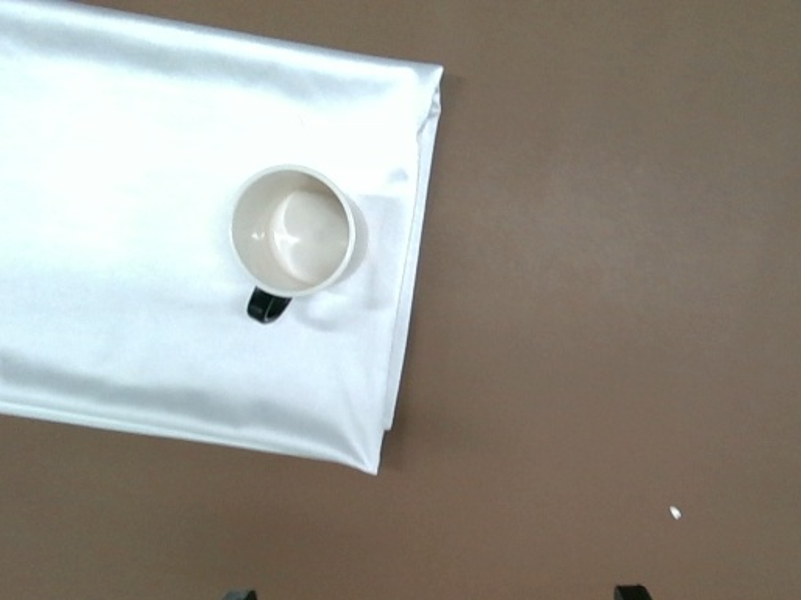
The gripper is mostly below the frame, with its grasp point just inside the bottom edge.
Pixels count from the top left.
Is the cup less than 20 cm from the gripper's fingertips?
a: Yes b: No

b: No

